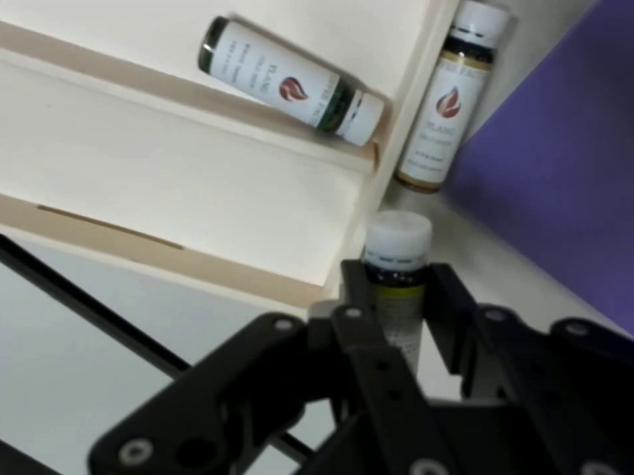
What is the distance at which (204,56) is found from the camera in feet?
0.638

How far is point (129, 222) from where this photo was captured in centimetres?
26.0

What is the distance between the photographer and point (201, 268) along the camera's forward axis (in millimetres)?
254

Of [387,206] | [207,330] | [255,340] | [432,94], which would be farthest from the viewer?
[207,330]

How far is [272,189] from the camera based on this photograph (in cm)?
24.3

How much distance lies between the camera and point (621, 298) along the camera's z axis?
0.852ft

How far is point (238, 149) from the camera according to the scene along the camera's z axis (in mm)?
234

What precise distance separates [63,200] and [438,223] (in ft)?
0.650

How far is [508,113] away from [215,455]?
0.637 ft

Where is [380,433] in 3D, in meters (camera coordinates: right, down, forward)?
(0.010, 0.032, 0.078)

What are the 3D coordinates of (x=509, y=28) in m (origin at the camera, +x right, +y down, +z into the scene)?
(0.080, -0.087, 0.203)

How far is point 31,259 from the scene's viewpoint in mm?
282

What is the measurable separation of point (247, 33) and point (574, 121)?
14.7cm

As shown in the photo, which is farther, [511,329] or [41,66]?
[41,66]

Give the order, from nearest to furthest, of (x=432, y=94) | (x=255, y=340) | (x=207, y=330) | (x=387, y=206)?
(x=255, y=340)
(x=432, y=94)
(x=387, y=206)
(x=207, y=330)

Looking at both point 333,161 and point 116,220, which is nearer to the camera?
point 333,161

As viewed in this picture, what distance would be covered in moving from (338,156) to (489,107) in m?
0.073

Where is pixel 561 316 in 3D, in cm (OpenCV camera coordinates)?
(13.5, 4.4, 26.9)

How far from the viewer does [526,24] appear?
20.1cm

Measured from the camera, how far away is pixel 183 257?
0.257 metres

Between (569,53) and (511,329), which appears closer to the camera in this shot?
(511,329)

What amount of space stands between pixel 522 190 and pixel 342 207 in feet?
0.285

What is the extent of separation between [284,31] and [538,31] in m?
0.106
